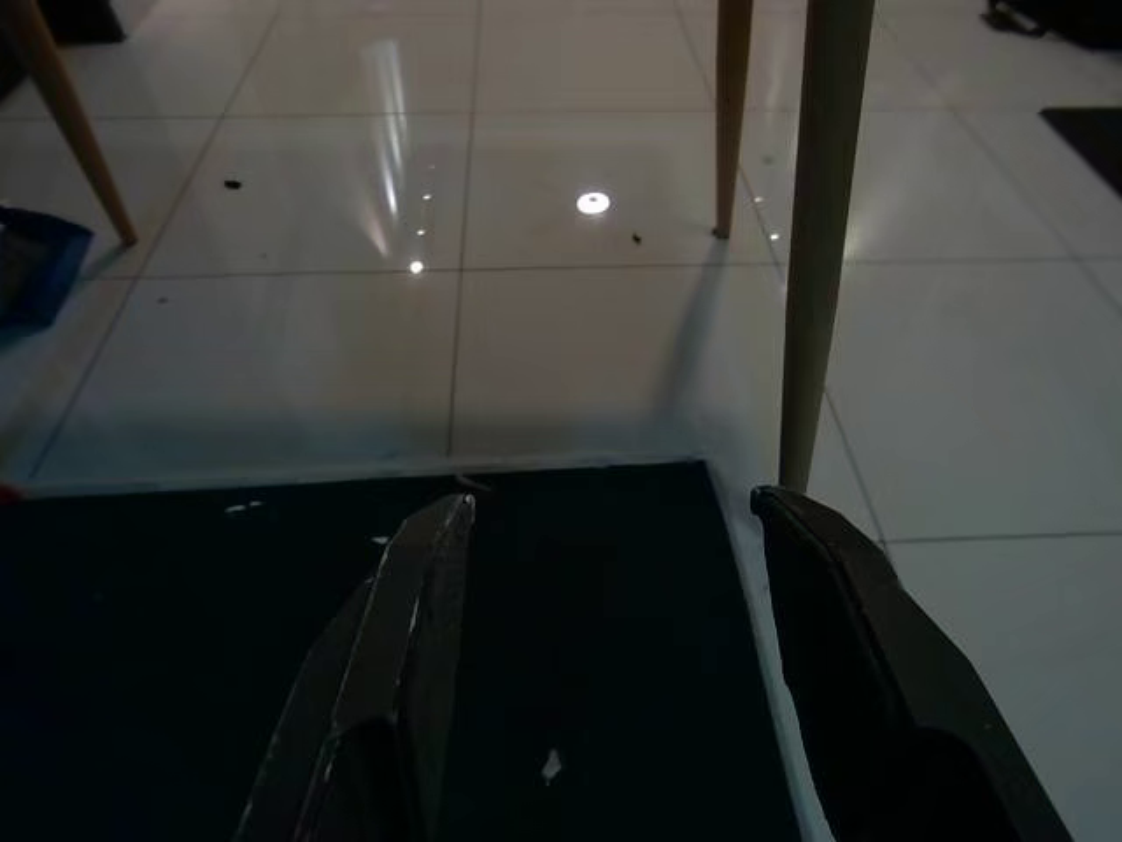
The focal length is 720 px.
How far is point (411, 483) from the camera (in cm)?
98.0
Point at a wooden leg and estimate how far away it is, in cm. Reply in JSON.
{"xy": [823, 244], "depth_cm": 64.3}
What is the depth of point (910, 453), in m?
1.016
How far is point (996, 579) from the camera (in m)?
0.894
